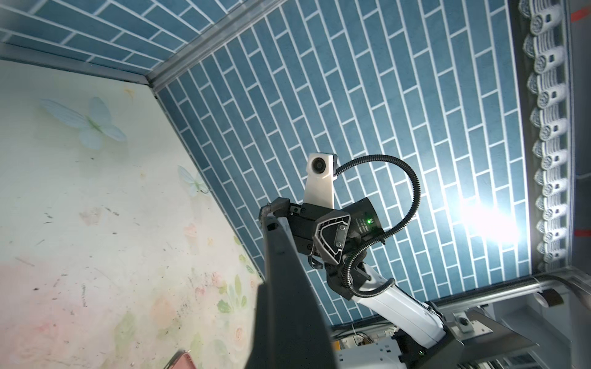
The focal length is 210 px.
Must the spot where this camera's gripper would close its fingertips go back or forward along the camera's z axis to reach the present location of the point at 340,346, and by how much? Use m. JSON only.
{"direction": "back", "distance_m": 0.023}

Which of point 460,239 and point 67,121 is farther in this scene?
point 460,239

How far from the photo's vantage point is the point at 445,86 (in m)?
0.521

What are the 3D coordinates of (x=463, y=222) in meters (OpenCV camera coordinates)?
(0.545, 0.059, 0.639)

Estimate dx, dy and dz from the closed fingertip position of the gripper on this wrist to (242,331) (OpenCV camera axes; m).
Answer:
(-0.115, 0.256, 0.433)

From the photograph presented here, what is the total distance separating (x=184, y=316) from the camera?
1.289 feet

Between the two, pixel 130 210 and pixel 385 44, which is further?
pixel 385 44

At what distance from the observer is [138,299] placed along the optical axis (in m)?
0.328

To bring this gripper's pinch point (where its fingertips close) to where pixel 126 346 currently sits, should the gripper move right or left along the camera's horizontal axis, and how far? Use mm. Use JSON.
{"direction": "left", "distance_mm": 226}

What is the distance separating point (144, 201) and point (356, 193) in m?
0.547

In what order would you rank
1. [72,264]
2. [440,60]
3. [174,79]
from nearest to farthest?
1. [72,264]
2. [440,60]
3. [174,79]

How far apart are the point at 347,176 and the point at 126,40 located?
592mm

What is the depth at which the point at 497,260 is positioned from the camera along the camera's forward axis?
0.676 meters

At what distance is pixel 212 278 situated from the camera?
0.496 meters

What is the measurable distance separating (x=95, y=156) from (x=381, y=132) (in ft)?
2.086

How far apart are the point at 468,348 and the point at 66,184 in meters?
1.042

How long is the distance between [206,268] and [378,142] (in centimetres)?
55.0

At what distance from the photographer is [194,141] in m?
0.645

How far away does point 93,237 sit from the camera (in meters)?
0.301

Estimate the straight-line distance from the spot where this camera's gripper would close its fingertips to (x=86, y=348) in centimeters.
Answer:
31.3

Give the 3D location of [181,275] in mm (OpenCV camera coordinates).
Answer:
(-215, 140, 418)

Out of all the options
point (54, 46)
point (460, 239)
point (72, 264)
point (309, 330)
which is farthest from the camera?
point (460, 239)

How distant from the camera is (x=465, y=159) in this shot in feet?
1.882

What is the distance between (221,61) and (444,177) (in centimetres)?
69.9

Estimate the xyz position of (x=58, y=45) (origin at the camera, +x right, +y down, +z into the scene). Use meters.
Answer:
(-0.382, -0.247, 0.348)

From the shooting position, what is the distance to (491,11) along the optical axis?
46.4 cm
